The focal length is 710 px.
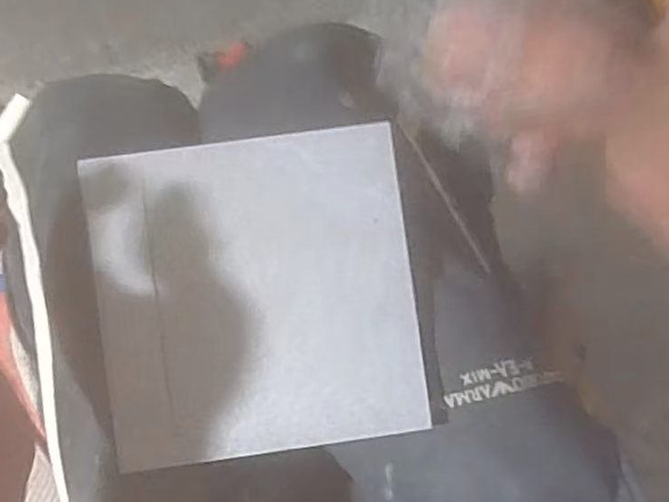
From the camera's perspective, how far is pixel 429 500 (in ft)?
1.18

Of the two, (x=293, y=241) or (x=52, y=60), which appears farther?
(x=52, y=60)

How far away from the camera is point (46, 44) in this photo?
0.70m

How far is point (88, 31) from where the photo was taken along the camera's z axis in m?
0.69

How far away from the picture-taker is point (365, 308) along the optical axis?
34.1cm

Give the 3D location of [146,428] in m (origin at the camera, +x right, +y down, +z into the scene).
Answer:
(-0.087, 0.082, 0.318)

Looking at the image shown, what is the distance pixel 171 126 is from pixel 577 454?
26.3 centimetres

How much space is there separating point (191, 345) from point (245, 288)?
1.45 inches

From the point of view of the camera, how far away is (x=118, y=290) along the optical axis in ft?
1.06

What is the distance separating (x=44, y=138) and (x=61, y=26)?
382 mm

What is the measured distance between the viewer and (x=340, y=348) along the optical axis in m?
0.34

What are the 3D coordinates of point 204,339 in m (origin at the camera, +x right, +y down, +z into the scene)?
(-0.061, 0.042, 0.330)

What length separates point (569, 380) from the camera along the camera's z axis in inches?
14.98

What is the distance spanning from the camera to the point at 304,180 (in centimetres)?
34.1

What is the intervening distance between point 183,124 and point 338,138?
83mm

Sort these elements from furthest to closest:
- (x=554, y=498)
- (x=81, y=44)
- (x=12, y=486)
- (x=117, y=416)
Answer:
(x=81, y=44)
(x=554, y=498)
(x=117, y=416)
(x=12, y=486)

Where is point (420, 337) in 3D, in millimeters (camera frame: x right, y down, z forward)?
(40, 42, 344)

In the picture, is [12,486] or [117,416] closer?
[12,486]

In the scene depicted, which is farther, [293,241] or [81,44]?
[81,44]

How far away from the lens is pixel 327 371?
1.105 feet

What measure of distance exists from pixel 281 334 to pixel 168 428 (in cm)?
6.8

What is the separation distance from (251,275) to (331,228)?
1.73 inches

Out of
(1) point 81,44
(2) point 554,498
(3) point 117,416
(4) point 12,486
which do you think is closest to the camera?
(4) point 12,486
